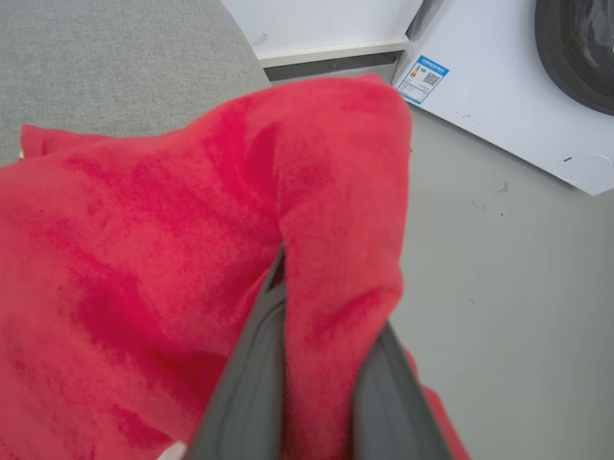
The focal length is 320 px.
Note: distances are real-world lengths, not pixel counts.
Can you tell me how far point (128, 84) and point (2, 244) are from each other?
0.449ft

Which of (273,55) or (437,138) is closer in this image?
(273,55)

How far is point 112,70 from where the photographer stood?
209mm

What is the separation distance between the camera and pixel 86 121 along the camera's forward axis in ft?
0.614

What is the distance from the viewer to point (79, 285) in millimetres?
118

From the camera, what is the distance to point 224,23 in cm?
28.2

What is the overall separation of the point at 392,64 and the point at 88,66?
0.765 metres

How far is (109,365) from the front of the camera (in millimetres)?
110

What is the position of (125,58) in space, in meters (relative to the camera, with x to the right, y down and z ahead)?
(-0.128, -0.121, 0.217)

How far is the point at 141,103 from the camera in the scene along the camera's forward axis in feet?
0.674

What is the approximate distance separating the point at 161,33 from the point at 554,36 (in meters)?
0.595

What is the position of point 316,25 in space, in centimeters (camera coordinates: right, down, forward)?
(1.9, -40.9, 61.5)

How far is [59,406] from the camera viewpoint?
106 mm

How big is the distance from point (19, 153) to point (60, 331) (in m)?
0.118

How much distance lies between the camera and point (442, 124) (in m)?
0.814

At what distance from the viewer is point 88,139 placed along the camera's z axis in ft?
0.498

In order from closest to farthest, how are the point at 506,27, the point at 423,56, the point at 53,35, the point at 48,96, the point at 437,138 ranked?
1. the point at 48,96
2. the point at 53,35
3. the point at 506,27
4. the point at 423,56
5. the point at 437,138

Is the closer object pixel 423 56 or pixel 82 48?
pixel 82 48

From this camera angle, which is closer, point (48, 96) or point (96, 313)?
point (96, 313)

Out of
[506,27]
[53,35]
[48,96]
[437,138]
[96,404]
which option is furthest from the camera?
[437,138]

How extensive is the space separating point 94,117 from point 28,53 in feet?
0.217

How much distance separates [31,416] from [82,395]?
1.9 cm

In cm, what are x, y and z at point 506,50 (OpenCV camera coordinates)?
(38.0, -34.3, 57.2)
